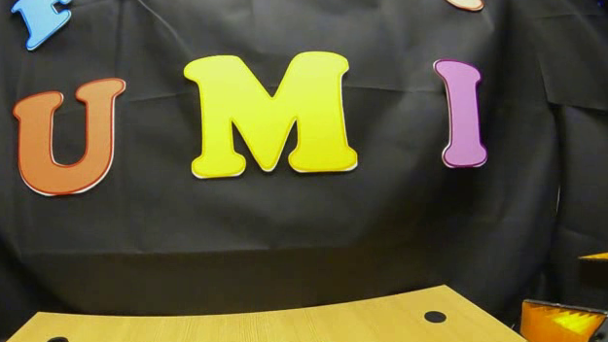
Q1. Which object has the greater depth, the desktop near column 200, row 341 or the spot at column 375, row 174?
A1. the spot at column 375, row 174

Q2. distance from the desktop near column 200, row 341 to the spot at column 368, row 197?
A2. approximately 46.5 centimeters

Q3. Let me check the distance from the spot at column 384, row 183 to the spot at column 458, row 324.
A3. approximately 37.4 centimeters

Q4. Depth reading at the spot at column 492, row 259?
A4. approximately 72.6 centimeters

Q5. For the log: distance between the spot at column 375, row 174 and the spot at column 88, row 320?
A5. approximately 71.5 centimeters

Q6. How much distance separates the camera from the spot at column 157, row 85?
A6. approximately 57.0 centimeters

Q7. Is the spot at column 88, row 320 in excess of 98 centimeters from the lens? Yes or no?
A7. no

